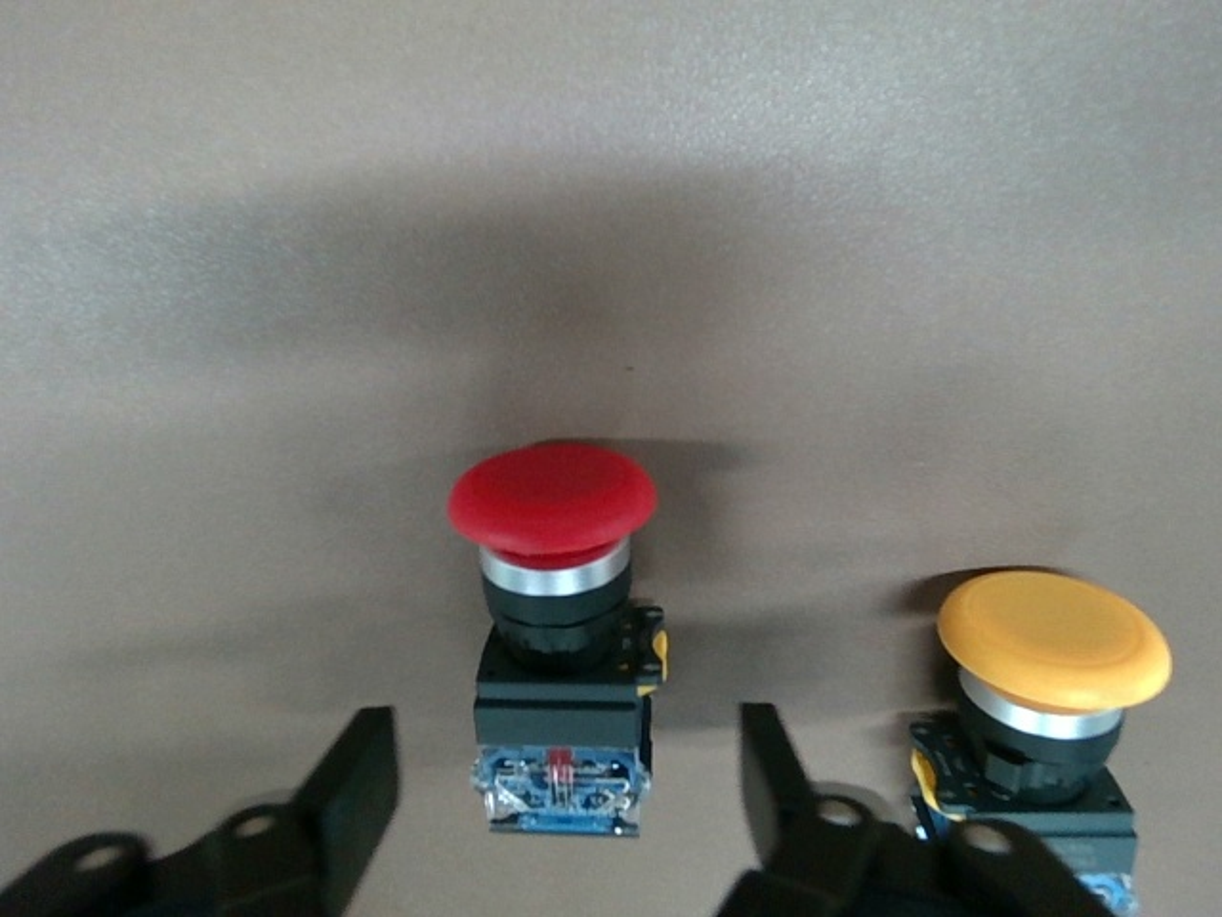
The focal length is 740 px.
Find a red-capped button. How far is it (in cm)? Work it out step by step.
Position in the image: (548, 505)
Opposite edges: (449, 506), (653, 506)
Apparent span = 653 − 449 = 204 px
Real span ≈ 3.8 cm
Depth = focal length × real span ÷ apparent span = 740 × 3.8 ÷ 204 = 13.8 cm
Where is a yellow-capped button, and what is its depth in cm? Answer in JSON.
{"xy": [1054, 640], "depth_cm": 13.7}
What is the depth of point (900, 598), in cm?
16.2
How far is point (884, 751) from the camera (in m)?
0.175
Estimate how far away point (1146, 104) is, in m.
0.127
